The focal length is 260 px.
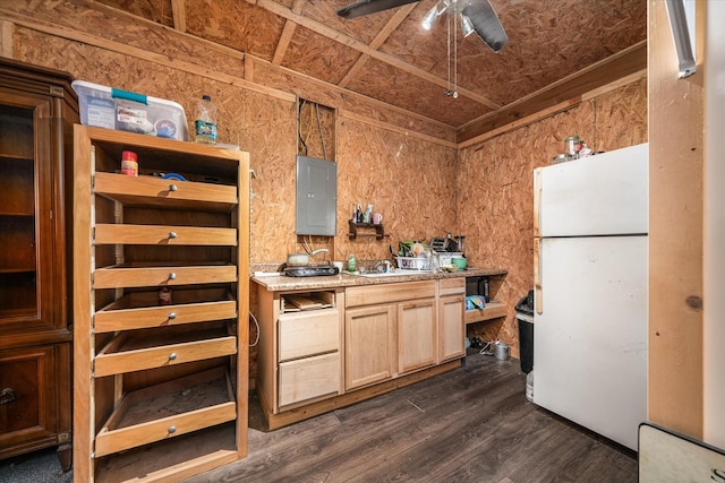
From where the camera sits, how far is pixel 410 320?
7.07 ft

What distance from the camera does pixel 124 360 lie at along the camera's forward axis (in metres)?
1.23

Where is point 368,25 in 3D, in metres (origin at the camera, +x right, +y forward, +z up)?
(0.04, 1.82, 1.52)

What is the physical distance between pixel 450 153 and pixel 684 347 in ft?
10.1

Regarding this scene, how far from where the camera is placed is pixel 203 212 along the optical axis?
74.1 inches

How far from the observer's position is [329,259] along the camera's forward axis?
2592mm

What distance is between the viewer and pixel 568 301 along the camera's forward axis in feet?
5.61

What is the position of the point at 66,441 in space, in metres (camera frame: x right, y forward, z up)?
(-1.52, 1.32, -1.03)

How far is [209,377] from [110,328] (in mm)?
890

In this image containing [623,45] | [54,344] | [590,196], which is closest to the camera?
[54,344]

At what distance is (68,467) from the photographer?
52.3 inches

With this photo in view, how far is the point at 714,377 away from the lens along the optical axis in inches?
25.4

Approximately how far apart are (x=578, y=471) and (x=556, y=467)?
0.32 ft

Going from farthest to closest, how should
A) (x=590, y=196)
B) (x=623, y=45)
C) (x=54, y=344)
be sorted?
(x=623, y=45), (x=590, y=196), (x=54, y=344)

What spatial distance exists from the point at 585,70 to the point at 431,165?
1555 millimetres

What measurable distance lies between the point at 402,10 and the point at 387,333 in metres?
2.26

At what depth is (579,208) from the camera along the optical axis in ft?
5.41

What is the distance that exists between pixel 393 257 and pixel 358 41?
1.99m

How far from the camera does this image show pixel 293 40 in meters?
1.95

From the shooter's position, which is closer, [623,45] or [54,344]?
[54,344]

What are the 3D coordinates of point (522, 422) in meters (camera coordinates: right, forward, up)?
(1.07, 1.72, -1.21)

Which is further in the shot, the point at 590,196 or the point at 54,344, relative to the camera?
the point at 590,196
